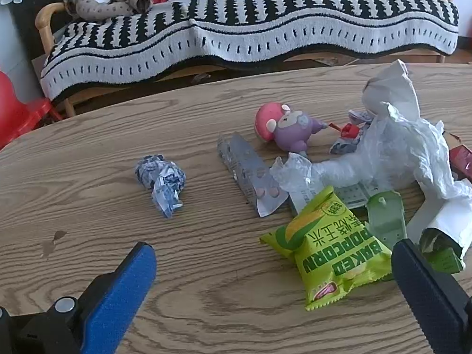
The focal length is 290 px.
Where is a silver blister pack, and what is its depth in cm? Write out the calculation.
Pixel: (253, 174)
Edge pixels: (236, 182), (264, 162)
Apparent size = sqrt((264 - 236)^2 + (182 - 162)^2) = 34 px
True size ≈ 3.6 cm
Depth = focal length * true size / apparent size = 290 * 3.6 / 34 = 30.7 cm
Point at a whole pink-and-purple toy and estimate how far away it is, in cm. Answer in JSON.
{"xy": [289, 129], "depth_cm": 31.6}
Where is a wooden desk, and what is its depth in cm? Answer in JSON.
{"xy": [222, 351], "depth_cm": 17.8}
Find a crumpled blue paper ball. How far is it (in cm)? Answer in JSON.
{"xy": [162, 181], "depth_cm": 26.6}
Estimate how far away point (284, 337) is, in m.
0.185
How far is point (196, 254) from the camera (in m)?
0.244
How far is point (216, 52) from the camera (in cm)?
86.8
